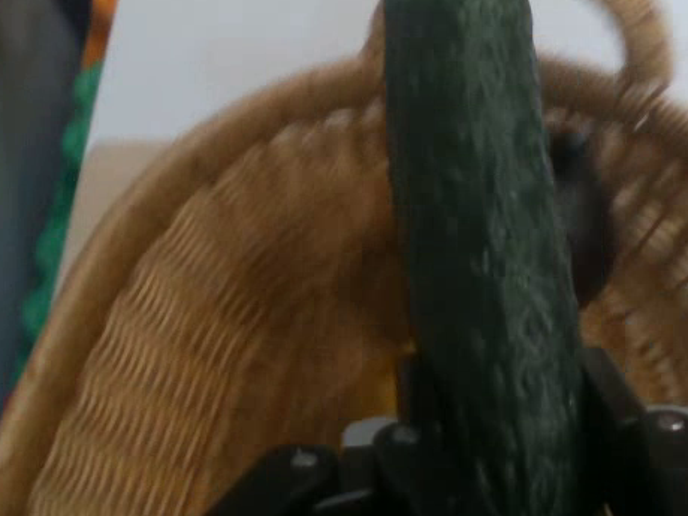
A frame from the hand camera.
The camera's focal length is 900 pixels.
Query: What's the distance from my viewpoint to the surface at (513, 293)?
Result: From the lens, the surface at (513, 293) is about 15.4 centimeters away.
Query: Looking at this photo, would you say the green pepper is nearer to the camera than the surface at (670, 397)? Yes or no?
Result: This image doesn't seem to have a green pepper in it.
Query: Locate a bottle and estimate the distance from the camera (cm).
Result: There isn't a bottle in this view.
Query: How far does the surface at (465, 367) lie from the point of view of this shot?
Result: From the viewpoint of this photo, the surface at (465, 367) is 15.5 centimeters away.
